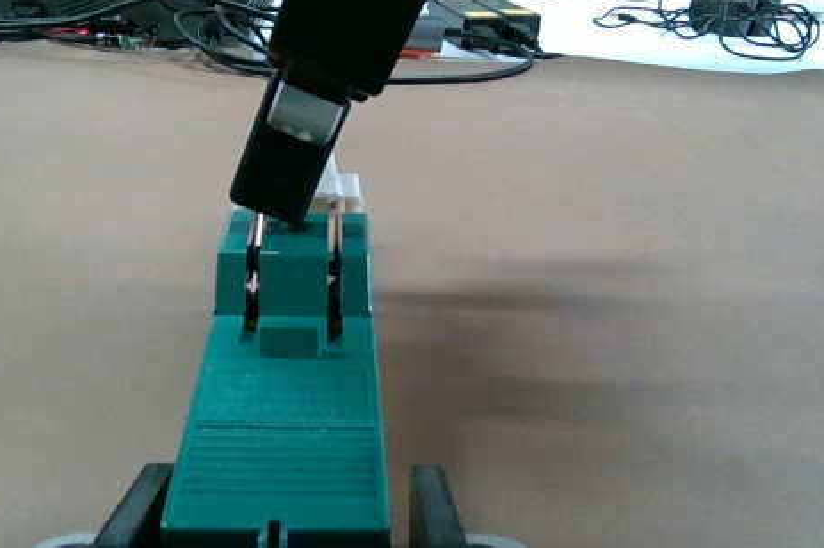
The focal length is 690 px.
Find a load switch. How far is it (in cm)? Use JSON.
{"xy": [283, 408], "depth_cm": 15.5}
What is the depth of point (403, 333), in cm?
23.7
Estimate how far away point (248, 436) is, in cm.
14.7
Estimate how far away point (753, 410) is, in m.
0.206
